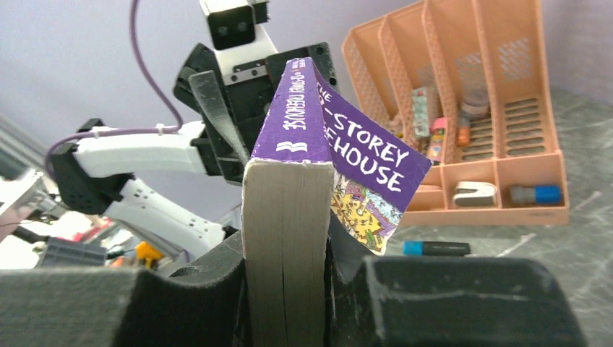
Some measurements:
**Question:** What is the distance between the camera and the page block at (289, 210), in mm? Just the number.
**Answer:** 77

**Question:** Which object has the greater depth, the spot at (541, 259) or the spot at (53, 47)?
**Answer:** spot at (53, 47)

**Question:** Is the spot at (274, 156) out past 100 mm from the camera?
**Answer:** No.

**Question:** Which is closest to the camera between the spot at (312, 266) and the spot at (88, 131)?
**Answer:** spot at (312, 266)

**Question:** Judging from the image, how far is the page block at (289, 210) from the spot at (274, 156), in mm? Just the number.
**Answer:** 14

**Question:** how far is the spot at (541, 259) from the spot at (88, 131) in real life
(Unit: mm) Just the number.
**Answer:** 681

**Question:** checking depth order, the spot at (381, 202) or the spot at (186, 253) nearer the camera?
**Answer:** spot at (381, 202)

